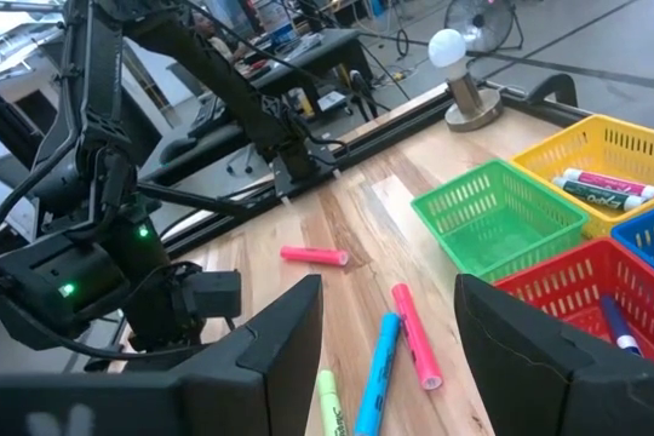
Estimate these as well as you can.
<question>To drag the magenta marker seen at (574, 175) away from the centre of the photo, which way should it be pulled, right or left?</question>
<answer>Right.</answer>
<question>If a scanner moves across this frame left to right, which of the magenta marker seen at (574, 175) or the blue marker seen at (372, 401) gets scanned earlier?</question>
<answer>The blue marker.</answer>
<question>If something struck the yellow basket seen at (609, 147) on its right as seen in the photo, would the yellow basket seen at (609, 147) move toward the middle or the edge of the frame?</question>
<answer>The middle.</answer>
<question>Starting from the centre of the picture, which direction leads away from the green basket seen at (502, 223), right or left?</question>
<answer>Left.</answer>
